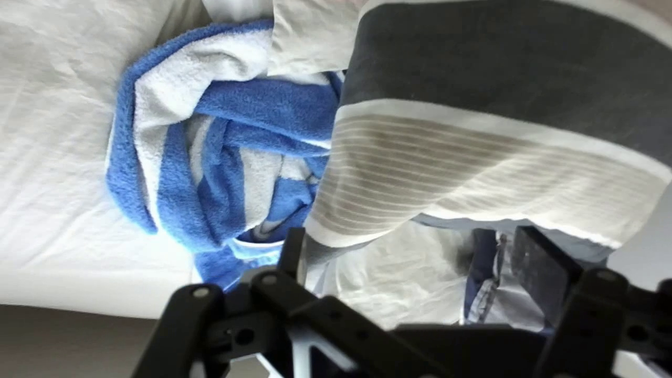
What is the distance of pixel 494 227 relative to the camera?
1.085 ft

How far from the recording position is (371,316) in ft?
1.722

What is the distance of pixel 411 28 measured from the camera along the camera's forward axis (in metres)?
0.231

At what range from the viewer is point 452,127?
0.718 feet

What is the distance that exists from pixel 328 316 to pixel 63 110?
0.387 meters

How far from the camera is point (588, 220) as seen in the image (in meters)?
0.287

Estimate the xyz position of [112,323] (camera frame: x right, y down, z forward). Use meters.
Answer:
(-0.317, 0.186, 0.541)

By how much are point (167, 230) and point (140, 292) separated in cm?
14.3

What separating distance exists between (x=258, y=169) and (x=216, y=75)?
0.374 ft

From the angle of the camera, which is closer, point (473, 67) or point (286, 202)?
point (473, 67)

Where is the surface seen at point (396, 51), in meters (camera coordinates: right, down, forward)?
(0.035, -0.084, 0.233)

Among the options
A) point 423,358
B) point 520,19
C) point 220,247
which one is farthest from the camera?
point 220,247

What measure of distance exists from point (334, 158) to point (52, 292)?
0.434 m

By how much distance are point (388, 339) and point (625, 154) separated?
24.7 centimetres

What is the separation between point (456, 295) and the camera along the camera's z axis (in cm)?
60.5

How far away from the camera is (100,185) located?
41.3cm

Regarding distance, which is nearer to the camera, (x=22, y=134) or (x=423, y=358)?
(x=423, y=358)

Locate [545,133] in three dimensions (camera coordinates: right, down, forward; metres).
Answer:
(0.120, -0.034, 0.224)

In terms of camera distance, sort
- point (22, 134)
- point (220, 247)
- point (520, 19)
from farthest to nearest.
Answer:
point (220, 247)
point (22, 134)
point (520, 19)

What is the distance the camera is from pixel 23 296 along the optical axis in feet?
1.505

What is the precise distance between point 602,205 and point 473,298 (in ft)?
1.077

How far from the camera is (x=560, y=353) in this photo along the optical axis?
0.250ft

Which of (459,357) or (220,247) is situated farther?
(220,247)
